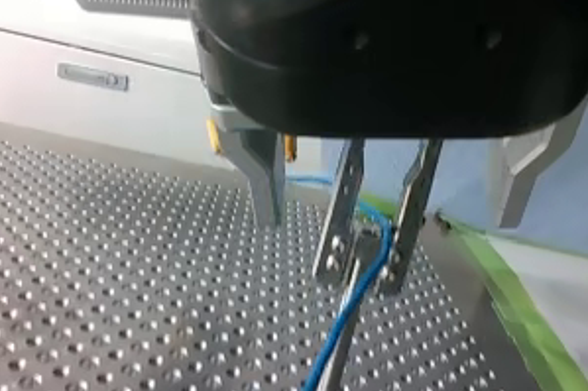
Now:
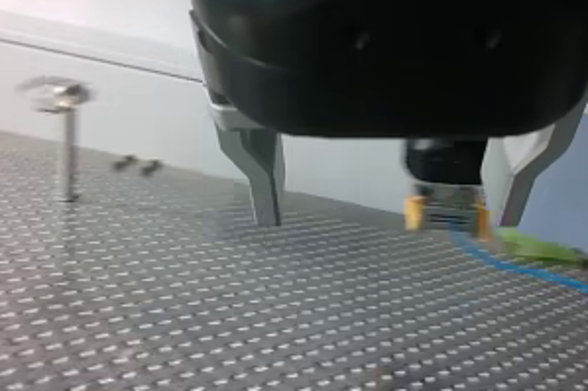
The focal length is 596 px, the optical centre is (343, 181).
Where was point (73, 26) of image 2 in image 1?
out of view
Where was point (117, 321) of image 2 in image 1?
out of view
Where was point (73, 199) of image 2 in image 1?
out of view
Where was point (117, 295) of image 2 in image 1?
out of view
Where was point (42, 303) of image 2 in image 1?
out of view
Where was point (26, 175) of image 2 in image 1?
out of view
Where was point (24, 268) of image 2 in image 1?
out of view
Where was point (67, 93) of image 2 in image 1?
out of view
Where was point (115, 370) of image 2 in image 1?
out of view
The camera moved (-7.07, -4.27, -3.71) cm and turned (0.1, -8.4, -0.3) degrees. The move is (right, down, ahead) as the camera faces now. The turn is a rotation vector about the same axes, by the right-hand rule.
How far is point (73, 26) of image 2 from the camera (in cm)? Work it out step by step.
In image 1: out of view, so can't triangulate
Depth ≈ 129.8 cm
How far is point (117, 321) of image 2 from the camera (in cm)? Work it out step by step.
In image 1: out of view, so can't triangulate
Depth ≈ 39.1 cm
